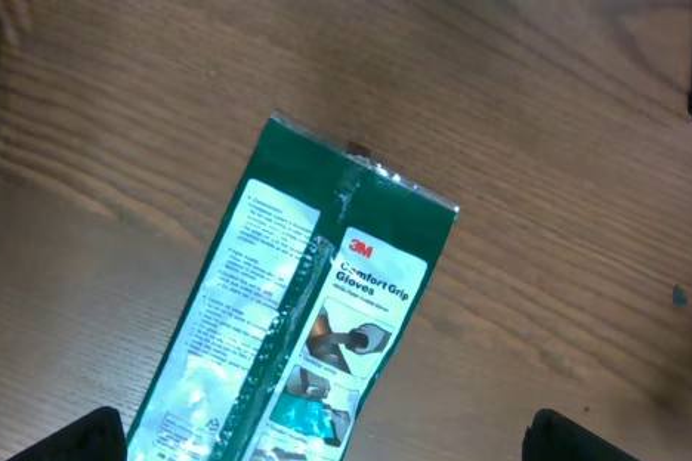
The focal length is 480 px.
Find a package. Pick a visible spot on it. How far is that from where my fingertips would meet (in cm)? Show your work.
Where the fingertips would meet: at (317, 436), depth ~ 9.5 cm
Package: at (326, 250), depth ~ 30.6 cm
Forward = object depth - fingertip depth = 30.6 - 9.5 = 21.1 cm
Right of the fingertips ~ 0.3 cm
Down from the fingertips ~ -4.4 cm
Total distance = sqrt(forward**2 + right**2 + down**2) = sqrt(21.1**2 + 0.3**2 + (-4.4)**2) = 21.6 cm
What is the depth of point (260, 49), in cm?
31.1
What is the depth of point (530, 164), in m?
0.328
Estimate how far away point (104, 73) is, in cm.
30.4
